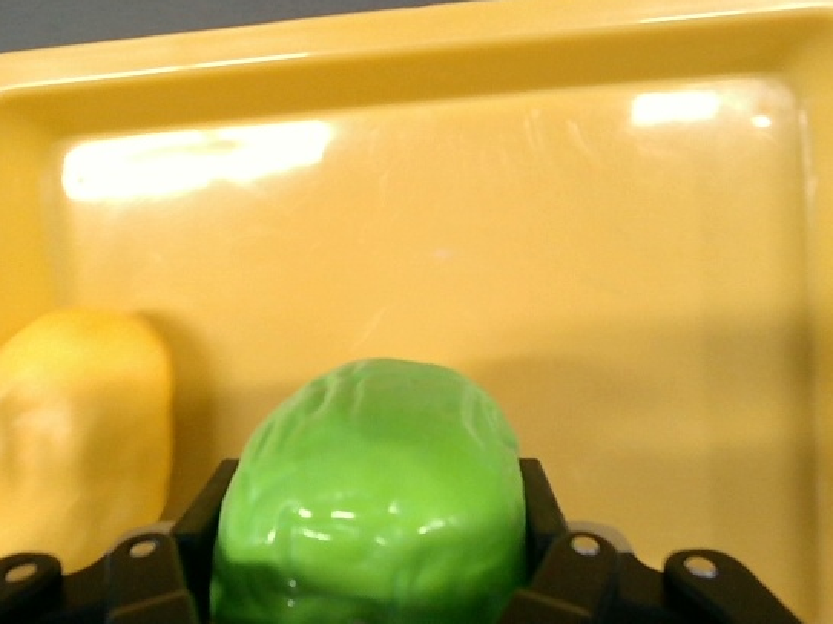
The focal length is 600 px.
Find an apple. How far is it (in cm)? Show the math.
Location: (367, 505)
Edge pixels: (223, 503), (525, 503)
Apparent size = 525 − 223 = 302 px
Physical size ≈ 6.7 cm
Distance from the camera = focal length × physical size / apparent size = 600 × 6.7 / 302 = 13.3 cm
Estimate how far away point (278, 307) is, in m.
0.232
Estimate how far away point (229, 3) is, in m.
0.228
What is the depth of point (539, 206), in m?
0.224
